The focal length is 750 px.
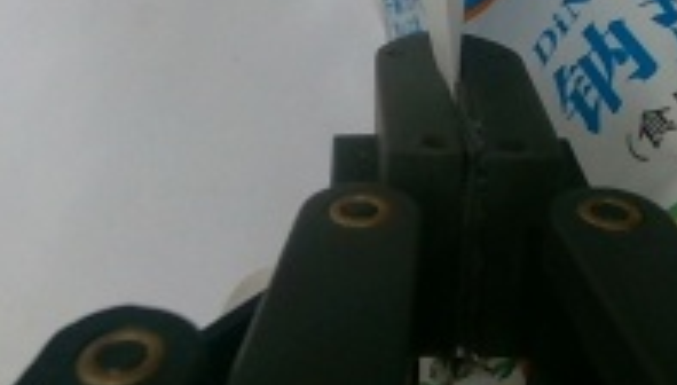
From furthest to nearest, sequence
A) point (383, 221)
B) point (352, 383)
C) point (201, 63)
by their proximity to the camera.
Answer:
point (201, 63) > point (383, 221) > point (352, 383)

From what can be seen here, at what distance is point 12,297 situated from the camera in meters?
0.285

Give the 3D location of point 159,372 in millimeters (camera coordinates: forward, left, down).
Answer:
(64, 14, 15)

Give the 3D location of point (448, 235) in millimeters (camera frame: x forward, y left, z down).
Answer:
(89, -13, 5)

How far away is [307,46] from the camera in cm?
25.4

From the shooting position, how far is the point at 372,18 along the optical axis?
249 mm

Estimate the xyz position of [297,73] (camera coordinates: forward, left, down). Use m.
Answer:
(0.256, 0.014, -0.041)

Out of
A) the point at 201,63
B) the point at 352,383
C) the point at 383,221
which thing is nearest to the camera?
the point at 352,383

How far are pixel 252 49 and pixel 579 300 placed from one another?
204 millimetres

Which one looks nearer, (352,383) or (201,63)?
(352,383)

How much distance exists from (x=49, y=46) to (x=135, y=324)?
0.765 feet

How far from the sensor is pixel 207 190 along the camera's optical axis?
266 millimetres

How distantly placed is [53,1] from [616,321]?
26.0 centimetres

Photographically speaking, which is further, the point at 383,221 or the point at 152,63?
the point at 152,63

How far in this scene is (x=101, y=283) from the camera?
0.276 meters

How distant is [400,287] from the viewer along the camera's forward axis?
7.0 centimetres

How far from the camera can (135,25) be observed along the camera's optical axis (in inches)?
10.54

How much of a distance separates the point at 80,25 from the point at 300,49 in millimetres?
83

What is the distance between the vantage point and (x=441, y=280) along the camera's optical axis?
3.56 inches

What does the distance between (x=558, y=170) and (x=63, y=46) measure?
231 mm

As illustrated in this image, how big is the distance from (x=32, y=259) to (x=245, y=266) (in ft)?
0.265

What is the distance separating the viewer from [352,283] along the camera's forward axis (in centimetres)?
7.1

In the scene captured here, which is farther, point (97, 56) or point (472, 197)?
point (97, 56)
